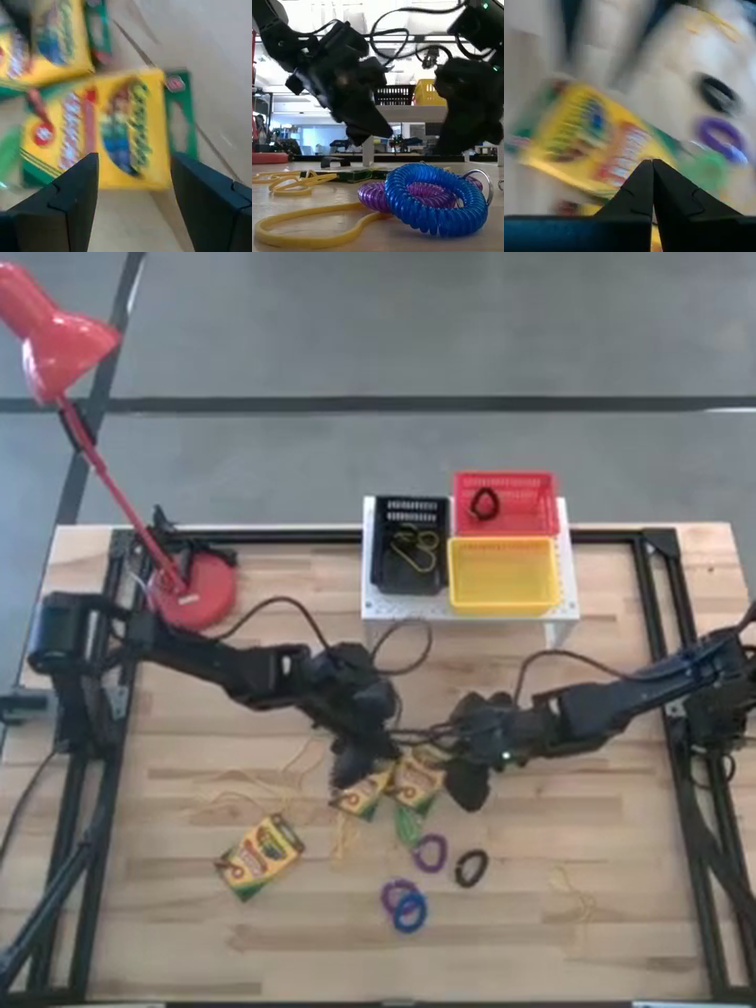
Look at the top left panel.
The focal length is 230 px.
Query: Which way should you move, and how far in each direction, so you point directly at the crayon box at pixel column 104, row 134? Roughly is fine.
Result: 19 millimetres to the left, 1 millimetre up
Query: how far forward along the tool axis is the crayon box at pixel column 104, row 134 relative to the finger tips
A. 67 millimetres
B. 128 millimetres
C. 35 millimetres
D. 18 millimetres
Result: C
